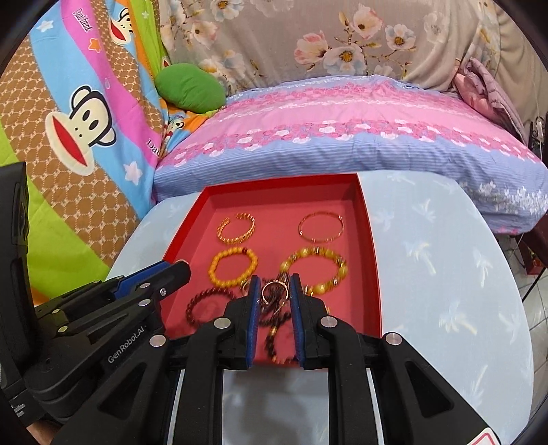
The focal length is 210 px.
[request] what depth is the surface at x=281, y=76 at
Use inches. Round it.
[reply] approx. 35 inches
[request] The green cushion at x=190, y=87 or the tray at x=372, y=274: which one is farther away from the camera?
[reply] the green cushion
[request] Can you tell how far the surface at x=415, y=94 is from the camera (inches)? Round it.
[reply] approx. 25 inches
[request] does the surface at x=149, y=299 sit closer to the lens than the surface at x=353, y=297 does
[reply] yes
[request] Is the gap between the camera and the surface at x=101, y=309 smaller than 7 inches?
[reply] yes
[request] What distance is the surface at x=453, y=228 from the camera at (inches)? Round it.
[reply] approx. 9 inches
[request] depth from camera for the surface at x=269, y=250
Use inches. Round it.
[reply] approx. 11 inches
